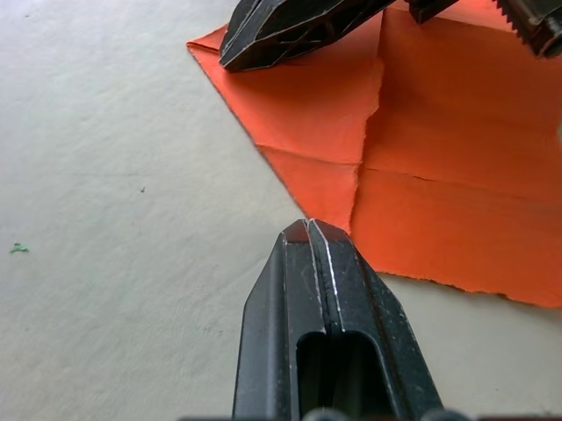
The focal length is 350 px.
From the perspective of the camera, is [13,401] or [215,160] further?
[215,160]

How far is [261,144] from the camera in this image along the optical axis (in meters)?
0.12

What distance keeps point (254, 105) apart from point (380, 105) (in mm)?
44

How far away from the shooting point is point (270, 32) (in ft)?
0.35

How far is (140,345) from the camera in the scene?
0.09 meters

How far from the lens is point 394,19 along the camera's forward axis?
0.14 meters

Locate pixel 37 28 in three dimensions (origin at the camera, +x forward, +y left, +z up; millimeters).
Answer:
(127, 90, 66)

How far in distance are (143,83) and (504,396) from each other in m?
0.14

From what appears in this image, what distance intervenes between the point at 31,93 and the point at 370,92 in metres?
0.12

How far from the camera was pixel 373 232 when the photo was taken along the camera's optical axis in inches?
4.08

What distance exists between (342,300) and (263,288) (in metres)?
0.02

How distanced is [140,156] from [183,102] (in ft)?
0.08

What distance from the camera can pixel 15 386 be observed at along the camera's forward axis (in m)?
0.08

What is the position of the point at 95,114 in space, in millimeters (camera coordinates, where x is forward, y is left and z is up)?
(114, 61, 31)

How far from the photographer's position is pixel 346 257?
0.231ft

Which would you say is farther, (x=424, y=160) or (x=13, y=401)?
(x=424, y=160)

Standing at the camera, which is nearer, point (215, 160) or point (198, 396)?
point (198, 396)

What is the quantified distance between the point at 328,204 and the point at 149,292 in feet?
0.18

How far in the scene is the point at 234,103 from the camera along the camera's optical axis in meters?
0.12

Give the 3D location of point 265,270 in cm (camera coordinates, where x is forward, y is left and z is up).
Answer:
(7.7, 0.3, -1.4)

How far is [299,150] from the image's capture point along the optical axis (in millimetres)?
114
